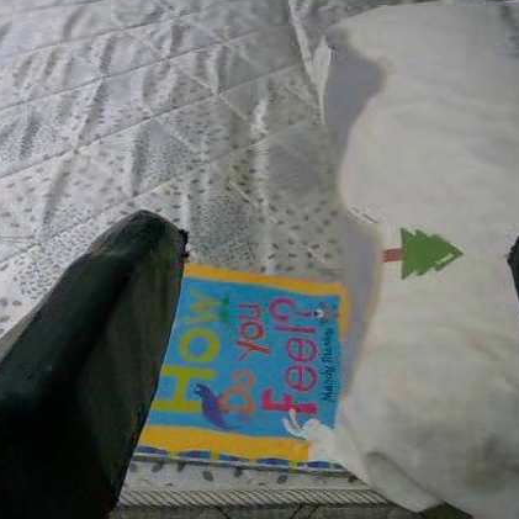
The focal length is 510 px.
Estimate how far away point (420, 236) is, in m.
0.381
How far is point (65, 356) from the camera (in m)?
0.059
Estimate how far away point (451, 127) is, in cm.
42.6
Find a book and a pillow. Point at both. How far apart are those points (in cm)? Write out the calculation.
Book: pixel (249, 388), depth ≈ 40.8 cm
Pillow: pixel (478, 137), depth ≈ 41.3 cm
Difference in the image plane ≈ 27.6 cm
Depth difference = 41.3 − 40.8 = 0.5 cm
Distance = √(difference in the image plane² + depth difference²) = √(27.6² + 0.5²) = 27.6 cm
